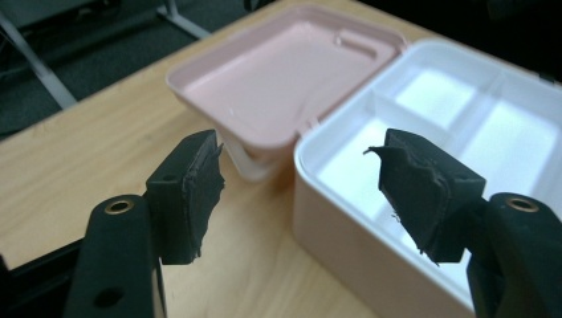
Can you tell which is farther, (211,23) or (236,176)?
(211,23)

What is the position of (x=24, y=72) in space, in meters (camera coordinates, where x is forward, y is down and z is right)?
(1.469, -0.448, -1.319)

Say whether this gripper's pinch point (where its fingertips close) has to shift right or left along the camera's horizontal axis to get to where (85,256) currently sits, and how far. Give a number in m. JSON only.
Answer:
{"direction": "left", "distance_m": 0.049}

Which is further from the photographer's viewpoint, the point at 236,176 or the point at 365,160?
the point at 236,176

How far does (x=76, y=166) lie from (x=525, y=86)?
47.7cm

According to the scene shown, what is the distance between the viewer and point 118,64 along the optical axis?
1.524 m

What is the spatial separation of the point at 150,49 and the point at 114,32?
30.5cm

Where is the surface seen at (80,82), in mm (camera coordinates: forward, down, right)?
(1435, -385, -1011)

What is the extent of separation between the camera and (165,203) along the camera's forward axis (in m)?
0.074

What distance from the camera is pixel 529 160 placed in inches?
8.95

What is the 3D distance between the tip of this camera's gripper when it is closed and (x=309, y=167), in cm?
10.1

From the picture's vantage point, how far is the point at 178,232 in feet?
0.251

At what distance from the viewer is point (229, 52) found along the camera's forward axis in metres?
0.323

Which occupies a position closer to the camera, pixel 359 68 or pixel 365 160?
pixel 365 160

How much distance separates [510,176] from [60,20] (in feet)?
7.485

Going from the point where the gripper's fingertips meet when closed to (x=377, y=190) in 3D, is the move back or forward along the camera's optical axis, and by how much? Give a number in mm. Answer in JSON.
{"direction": "forward", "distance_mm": 96}

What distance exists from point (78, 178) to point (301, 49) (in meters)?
0.302

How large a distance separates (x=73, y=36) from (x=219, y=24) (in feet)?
2.766

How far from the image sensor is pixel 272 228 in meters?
0.301

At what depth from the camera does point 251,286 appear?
0.266 m

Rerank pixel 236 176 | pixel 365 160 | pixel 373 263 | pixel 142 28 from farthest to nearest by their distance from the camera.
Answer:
pixel 142 28 > pixel 236 176 > pixel 365 160 > pixel 373 263

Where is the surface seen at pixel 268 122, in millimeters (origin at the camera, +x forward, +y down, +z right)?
(262, -33, -12)

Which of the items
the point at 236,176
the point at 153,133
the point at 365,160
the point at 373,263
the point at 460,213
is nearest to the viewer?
the point at 460,213

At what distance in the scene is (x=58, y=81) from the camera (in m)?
1.387

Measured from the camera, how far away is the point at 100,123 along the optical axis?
1.266 feet

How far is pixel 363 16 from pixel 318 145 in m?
0.460

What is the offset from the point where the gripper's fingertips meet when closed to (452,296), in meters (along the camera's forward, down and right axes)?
(0.037, 0.070, 0.080)
